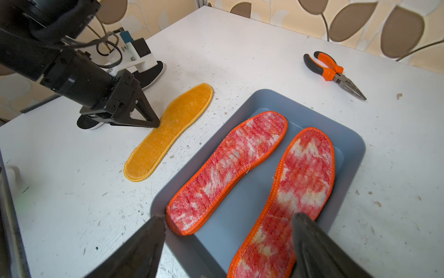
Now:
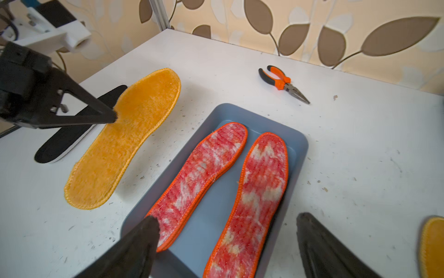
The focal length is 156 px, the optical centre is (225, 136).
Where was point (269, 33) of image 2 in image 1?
[321, 13]
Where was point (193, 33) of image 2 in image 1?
[232, 11]
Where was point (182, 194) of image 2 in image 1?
[212, 180]
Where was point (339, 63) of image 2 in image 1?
[407, 54]
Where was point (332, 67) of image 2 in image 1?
[397, 59]
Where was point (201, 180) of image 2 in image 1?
[233, 169]
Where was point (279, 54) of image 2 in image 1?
[329, 39]
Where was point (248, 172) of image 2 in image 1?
[286, 168]
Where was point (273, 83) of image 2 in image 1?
[321, 71]
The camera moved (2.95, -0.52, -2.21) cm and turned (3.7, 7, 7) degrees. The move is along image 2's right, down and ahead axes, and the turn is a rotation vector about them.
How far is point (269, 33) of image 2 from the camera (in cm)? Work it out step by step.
Match in image 1: (321, 13)
Lens distortion: small, but non-square pixels can throw off triangulation
Estimated depth ~ 48.5 cm
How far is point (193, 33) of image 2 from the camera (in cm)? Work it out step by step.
Match in image 1: (232, 11)
Lens distortion: small, but non-square pixels can throw off triangulation
Estimated depth ~ 63.3 cm
